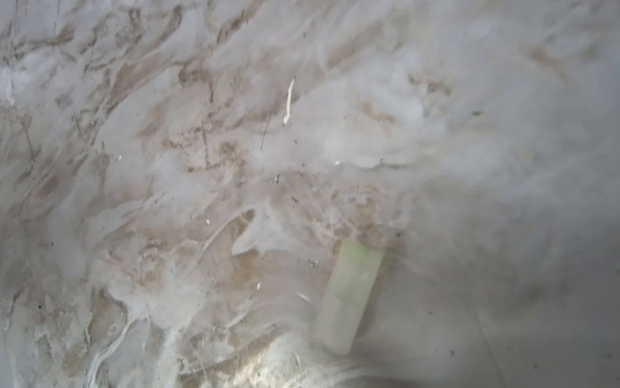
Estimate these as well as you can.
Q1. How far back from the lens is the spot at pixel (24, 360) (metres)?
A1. I'd say 0.202 m.

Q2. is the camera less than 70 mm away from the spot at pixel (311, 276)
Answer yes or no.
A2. no

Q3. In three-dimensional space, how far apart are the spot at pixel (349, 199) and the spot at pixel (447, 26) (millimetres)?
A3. Best guess: 67 mm.

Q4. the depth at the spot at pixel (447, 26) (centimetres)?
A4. It's about 12.8 cm away.

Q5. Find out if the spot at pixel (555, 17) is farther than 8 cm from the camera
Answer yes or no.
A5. yes

